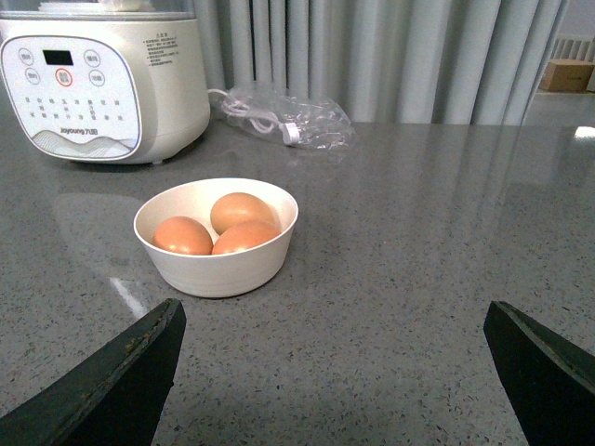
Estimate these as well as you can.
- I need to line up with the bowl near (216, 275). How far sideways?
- left: 6 centimetres
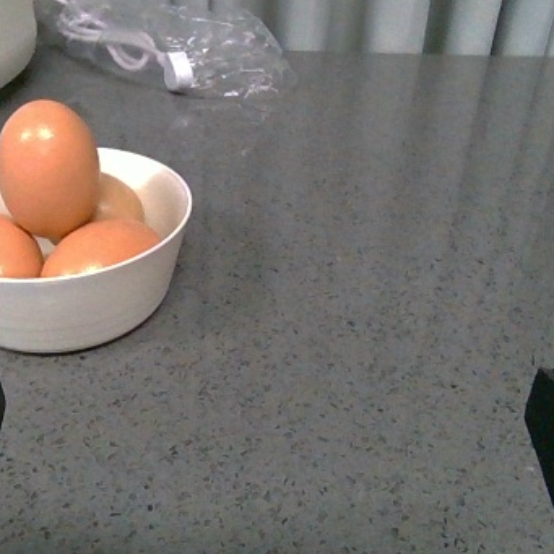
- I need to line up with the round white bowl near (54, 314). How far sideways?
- left: 6 centimetres
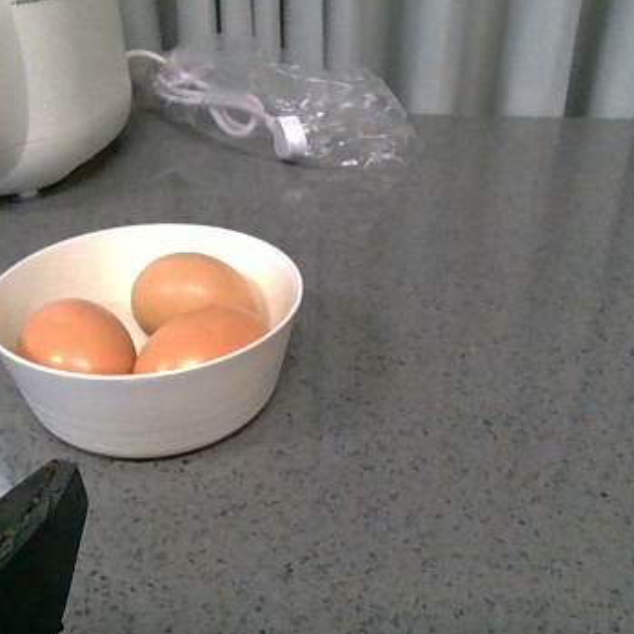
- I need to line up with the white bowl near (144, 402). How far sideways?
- left: 6 centimetres
